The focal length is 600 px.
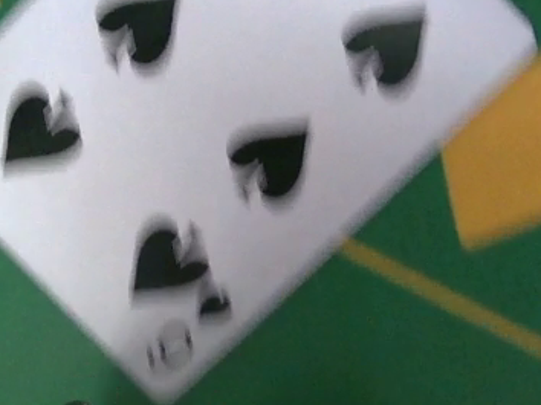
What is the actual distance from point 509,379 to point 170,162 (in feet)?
0.218

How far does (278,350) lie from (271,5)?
5.6cm

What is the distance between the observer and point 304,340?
0.098 metres

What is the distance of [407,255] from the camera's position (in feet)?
0.323

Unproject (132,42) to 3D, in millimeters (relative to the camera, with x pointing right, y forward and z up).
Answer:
(-22, 96, 26)

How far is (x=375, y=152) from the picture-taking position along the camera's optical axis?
0.097m

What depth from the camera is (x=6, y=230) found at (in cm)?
9.6

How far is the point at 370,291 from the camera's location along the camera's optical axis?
0.098 metres

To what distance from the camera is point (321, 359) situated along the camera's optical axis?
9.9 cm

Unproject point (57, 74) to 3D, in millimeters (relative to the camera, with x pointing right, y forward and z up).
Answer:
(-34, 96, 21)

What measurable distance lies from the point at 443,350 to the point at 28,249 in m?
0.071

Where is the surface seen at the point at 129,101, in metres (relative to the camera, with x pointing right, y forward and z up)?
(-0.023, 0.096, 0.016)

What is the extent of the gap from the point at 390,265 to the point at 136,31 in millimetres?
56

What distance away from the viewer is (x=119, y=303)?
97 millimetres

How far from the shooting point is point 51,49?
9.6 centimetres

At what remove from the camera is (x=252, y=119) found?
0.097m

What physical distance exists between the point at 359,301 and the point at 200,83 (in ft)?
0.144

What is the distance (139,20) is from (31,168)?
0.097ft
